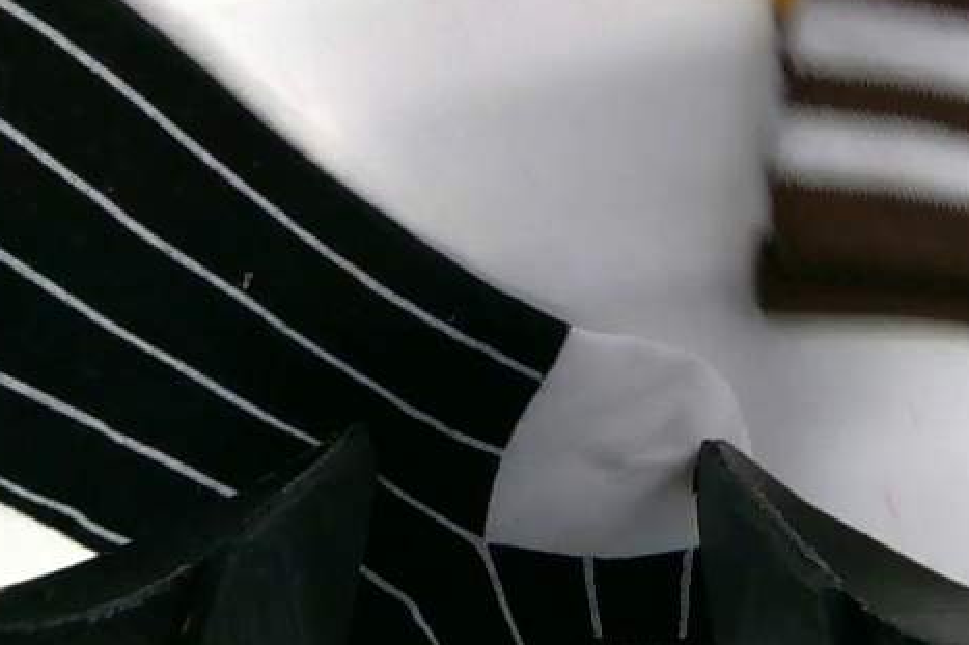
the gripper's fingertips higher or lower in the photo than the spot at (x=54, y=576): Higher
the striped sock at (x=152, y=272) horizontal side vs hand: Left
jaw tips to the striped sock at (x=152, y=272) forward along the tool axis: 1.8 centimeters
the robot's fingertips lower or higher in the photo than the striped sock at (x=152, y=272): Lower
